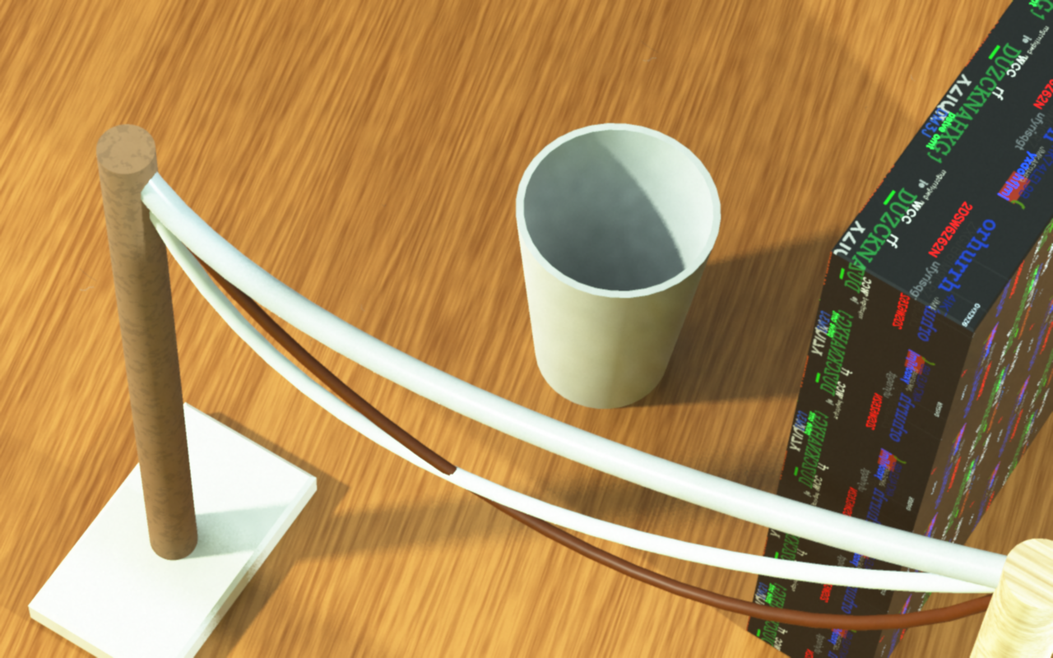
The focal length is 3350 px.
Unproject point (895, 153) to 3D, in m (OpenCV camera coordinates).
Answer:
(0.164, -0.078, 1.489)

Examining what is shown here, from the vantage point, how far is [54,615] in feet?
4.417

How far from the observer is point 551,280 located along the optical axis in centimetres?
132.4

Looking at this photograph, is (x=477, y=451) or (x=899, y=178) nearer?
(x=899, y=178)

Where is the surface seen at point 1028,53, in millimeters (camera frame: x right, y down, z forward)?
(172, -95, 1151)

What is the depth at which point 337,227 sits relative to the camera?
1.459m

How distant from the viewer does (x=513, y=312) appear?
144.1cm

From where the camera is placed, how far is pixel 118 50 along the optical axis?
4.924 feet

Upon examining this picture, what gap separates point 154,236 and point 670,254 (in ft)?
1.028

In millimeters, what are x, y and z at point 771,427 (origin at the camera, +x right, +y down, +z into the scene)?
(104, 42, 1418)

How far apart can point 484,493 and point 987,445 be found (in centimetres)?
23.2

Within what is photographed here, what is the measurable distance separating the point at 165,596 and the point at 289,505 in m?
0.064

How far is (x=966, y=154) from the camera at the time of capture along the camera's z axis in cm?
112.9

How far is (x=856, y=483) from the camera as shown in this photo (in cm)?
122.0

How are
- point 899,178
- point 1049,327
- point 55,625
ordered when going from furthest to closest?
point 55,625 > point 1049,327 > point 899,178

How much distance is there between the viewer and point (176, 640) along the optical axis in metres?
1.342

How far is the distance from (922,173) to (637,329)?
24.3cm

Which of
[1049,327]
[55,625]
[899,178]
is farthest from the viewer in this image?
[55,625]

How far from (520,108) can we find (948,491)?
0.328 m

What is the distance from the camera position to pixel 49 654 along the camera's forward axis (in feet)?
4.441

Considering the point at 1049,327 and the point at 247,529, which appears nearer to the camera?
the point at 1049,327

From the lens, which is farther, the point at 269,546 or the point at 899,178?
the point at 269,546

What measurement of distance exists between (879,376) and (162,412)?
27.6 cm
